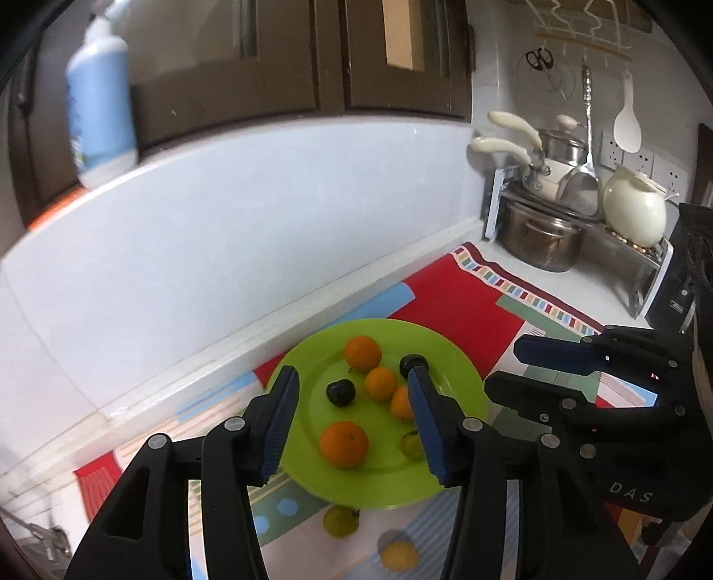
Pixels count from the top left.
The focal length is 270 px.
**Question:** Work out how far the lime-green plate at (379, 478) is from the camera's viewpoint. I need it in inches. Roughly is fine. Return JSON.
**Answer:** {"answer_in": 8}

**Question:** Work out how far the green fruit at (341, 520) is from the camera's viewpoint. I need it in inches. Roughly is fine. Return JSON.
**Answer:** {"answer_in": 6}

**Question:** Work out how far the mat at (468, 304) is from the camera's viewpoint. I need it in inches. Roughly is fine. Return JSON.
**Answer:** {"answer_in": 15}

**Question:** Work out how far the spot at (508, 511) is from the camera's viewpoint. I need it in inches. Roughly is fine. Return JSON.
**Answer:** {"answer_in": 6}

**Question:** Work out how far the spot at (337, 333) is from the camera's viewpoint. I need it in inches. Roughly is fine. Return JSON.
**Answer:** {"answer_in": 13}

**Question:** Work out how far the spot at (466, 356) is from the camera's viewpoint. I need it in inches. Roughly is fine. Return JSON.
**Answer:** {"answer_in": 11}

